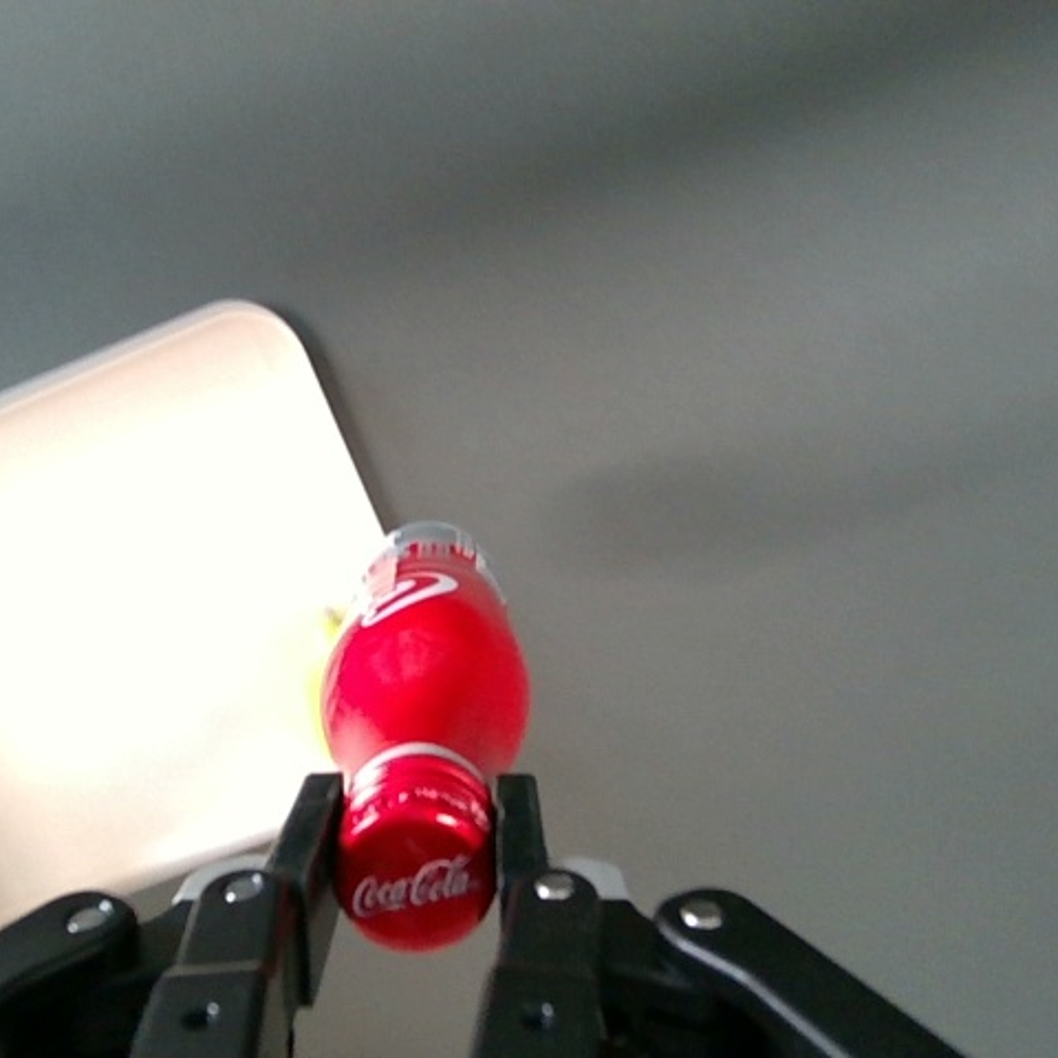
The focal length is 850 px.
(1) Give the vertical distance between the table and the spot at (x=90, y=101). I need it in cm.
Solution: It's 0.0 centimetres up.
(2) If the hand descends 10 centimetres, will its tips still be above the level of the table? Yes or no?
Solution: Yes
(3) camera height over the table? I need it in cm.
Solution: It's 42.6 centimetres up.
